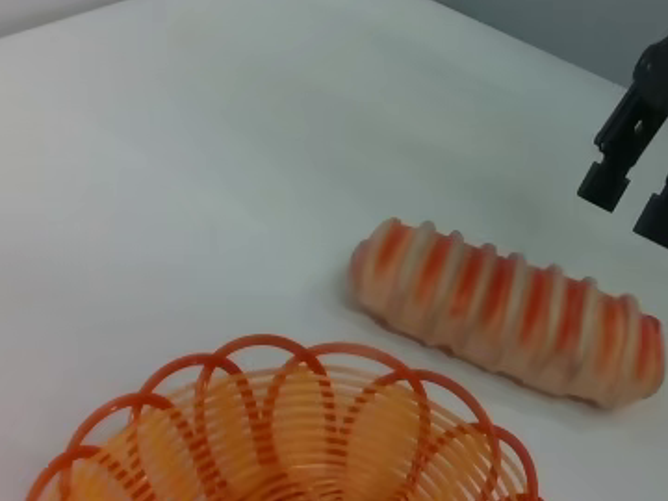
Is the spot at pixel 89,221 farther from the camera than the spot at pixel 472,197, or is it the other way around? spot at pixel 472,197
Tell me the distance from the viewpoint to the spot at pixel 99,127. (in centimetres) 55.7
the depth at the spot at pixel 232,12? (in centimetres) 72.5
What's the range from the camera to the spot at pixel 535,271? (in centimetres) 49.0
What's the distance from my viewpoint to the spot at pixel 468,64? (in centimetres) 77.1
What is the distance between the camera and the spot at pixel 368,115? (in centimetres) 65.7
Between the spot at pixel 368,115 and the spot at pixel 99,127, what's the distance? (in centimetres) 16.8
